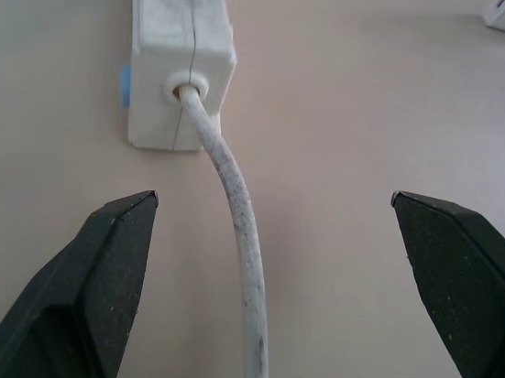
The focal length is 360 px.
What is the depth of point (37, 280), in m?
0.06
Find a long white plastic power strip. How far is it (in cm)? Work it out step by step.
Location: (181, 30)
Endpoints: (132, 50), (235, 54)
Size in the image = √((235 − 132)² + (54 − 50)²) = 103 px
True size ≈ 3.4 cm
Distance = focal length × true size / size in the image = 360 × 3.4 / 103 = 11.9 cm
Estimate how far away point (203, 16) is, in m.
0.13
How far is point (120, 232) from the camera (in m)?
0.07
